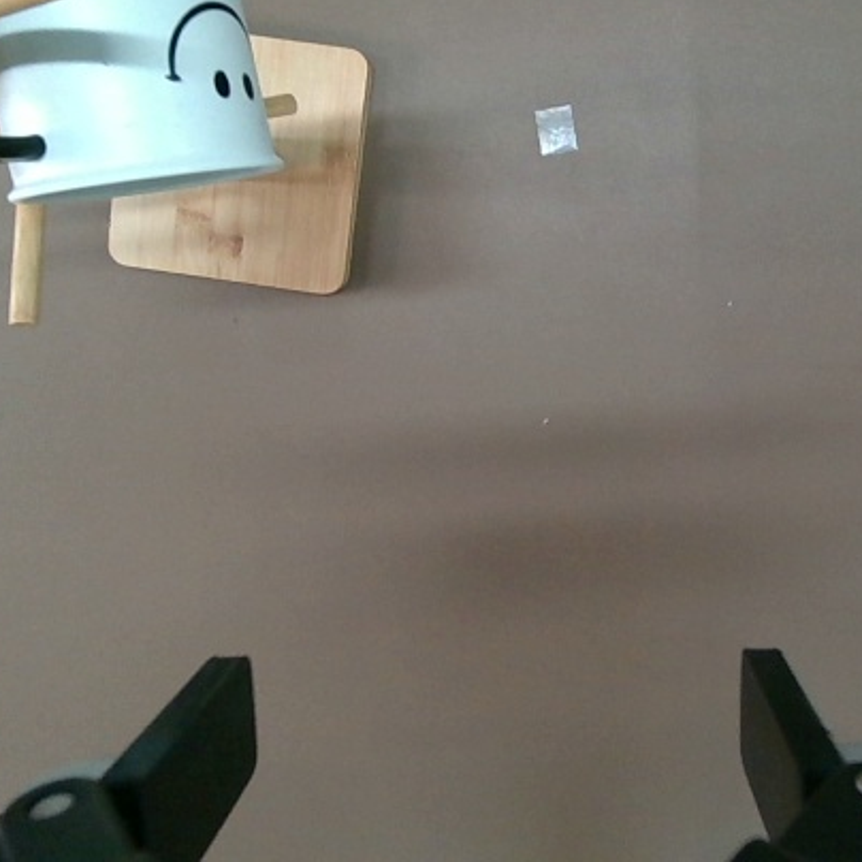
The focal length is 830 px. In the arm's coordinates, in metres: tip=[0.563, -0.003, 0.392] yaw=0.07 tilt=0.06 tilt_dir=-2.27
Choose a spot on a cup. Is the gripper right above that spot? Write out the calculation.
Cup: at (124, 84)
Where the gripper would land: (565, 373)
Error right in the image ≈ -0.132 m
Error up in the image ≈ 0.140 m
Image right, in the arm's axes = (cos(yaw), sin(yaw)) = (cos(0.07), sin(0.07)) = (0.998, 0.070)
Image up, in the arm's axes = (-sin(yaw), cos(yaw)) = (-0.070, 0.998)
Move = error right × image right + error up × image up = -0.132 × (0.998, 0.070) + 0.140 × (-0.070, 0.998) = (-0.142, 0.130) m
New position = tip + move = (0.563, -0.003) + (-0.142, 0.130) = (0.421, 0.127) m
Distance to move = √((-0.142)² + 0.130²) = 0.193 m
Lined up (within 0.02 m)? 0.193 ≥ 0.02, so no
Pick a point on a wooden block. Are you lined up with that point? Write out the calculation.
Wooden block: at (276, 231)
Where the gripper would land: (565, 373)
Error right in the image ≈ -0.190 m
Error up in the image ≈ 0.099 m
Image right, in the arm's axes = (cos(yaw), sin(yaw)) = (cos(0.07), sin(0.07)) = (0.998, 0.070)
Image up, in the arm's axes = (-sin(yaw), cos(yaw)) = (-0.070, 0.998)
Move = error right × image right + error up × image up = -0.190 × (0.998, 0.070) + 0.099 × (-0.070, 0.998) = (-0.197, 0.086) m
New position = tip + move = (0.563, -0.003) + (-0.197, 0.086) = (0.366, 0.083) m
Distance to move = √((-0.197)² + 0.086²) = 0.215 m
Lined up (within 0.02 m)? 0.215 ≥ 0.02, so no
